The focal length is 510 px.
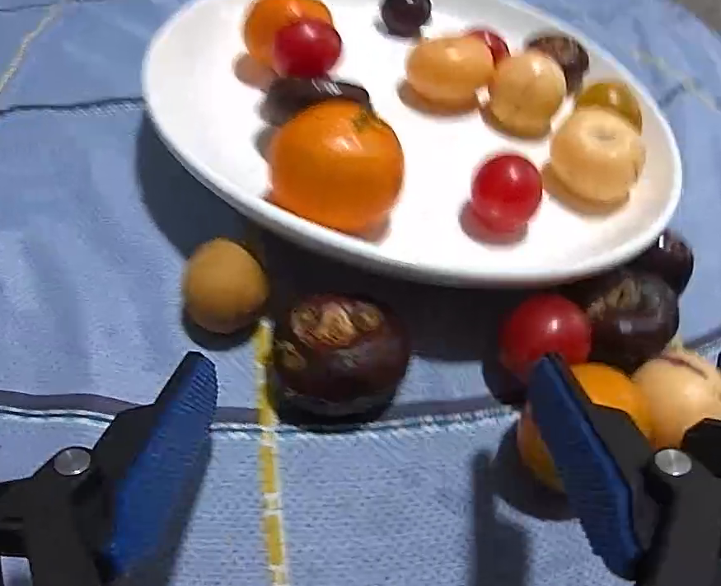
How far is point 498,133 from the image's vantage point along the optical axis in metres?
0.232

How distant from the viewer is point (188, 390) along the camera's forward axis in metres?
0.103

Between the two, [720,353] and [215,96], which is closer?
[720,353]

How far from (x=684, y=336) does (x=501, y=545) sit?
0.119m

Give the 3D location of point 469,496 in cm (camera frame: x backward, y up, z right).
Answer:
(-13.6, -5.9, 3.1)

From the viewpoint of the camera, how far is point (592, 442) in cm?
8.1

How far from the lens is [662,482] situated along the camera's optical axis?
0.067 meters

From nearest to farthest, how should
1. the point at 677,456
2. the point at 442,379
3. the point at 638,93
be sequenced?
1. the point at 677,456
2. the point at 442,379
3. the point at 638,93

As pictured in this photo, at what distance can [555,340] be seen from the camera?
14.1 centimetres

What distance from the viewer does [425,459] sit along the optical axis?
14.2 centimetres

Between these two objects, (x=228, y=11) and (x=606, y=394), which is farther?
(x=228, y=11)

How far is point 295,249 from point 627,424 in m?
0.128

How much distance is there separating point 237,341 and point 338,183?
0.193 ft

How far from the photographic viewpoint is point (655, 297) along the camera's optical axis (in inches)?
6.37

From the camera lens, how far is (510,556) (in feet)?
0.409

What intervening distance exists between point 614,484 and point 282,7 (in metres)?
0.228

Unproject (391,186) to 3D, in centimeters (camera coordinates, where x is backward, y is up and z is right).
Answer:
(-16.2, 3.4, 1.0)
